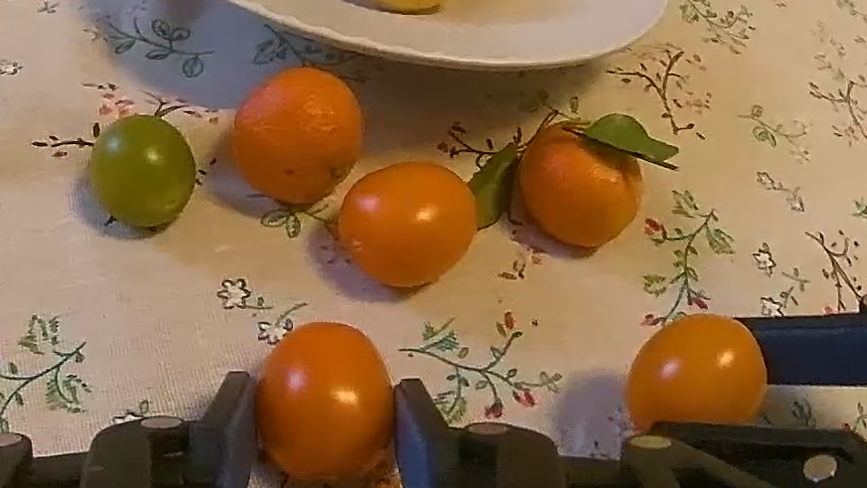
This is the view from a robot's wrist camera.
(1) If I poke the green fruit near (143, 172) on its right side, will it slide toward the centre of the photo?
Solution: No.
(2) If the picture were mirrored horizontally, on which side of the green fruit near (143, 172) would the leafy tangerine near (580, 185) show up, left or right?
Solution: Left.
